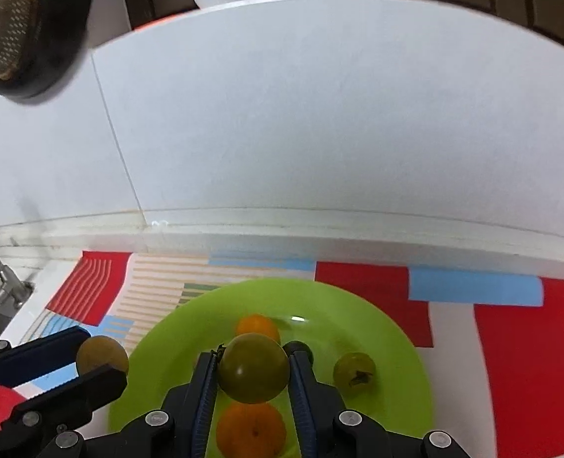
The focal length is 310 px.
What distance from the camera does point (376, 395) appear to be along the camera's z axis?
17.1cm

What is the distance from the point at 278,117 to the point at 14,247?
48.8 centimetres

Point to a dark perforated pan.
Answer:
(4, 22)

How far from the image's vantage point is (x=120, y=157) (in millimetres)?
272

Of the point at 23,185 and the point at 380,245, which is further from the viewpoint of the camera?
the point at 23,185

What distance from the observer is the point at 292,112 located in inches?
8.93

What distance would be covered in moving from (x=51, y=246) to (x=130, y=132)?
0.244 m

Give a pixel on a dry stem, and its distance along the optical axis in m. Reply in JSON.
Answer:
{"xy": [361, 377], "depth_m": 0.169}

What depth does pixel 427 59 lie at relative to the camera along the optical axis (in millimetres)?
180

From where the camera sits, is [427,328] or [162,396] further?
[427,328]

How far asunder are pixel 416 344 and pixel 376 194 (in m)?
0.128

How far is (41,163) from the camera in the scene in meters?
0.289

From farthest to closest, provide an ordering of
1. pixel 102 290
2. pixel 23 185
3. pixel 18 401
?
pixel 23 185, pixel 102 290, pixel 18 401

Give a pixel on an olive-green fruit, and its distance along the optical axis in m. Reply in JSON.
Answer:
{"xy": [254, 368], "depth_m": 0.097}

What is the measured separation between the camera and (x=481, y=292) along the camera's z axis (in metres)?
0.237

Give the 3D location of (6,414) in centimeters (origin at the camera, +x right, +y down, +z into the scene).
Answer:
(-24.9, 15.7, 15.0)

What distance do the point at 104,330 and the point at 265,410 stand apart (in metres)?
0.191

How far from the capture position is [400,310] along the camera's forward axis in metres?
0.238

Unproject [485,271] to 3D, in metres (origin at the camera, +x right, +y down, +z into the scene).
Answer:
(0.198, 0.031, 0.246)

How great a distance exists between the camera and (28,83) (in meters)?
0.203

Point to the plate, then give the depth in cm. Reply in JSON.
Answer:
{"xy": [396, 334], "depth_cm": 20.0}
